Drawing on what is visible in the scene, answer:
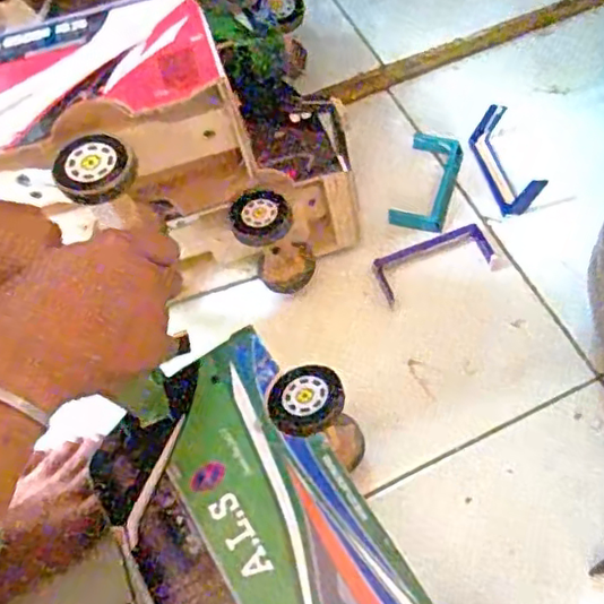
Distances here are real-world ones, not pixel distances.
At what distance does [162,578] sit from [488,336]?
1.058 ft

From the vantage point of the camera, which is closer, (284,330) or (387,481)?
(387,481)

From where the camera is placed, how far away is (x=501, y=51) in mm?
759

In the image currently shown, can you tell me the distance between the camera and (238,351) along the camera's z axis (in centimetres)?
48.8

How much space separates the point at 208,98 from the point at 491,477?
0.353 m

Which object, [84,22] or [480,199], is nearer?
[84,22]

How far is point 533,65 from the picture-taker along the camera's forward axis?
735mm

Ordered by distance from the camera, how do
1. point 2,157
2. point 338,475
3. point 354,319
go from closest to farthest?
point 338,475, point 2,157, point 354,319

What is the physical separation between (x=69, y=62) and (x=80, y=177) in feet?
0.357

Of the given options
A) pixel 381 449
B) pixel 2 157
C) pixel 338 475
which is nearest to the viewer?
pixel 338 475

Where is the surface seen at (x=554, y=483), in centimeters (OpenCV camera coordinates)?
(19.4, 14.0, 51.1)

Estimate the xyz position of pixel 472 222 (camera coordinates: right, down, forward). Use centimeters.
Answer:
(16.4, -7.7, 64.2)

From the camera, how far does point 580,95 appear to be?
27.54 inches

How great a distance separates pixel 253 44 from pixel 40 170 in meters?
0.235

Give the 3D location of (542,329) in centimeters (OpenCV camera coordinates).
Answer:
(21.0, 2.4, 57.8)

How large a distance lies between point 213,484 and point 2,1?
0.441 m

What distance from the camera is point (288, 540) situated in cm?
41.8

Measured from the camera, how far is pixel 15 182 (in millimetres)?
506

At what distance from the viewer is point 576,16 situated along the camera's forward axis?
2.530 ft

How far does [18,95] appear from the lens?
500mm

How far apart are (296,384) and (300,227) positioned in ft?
0.574

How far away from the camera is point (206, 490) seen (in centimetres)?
44.2

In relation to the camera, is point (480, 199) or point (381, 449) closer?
point (381, 449)
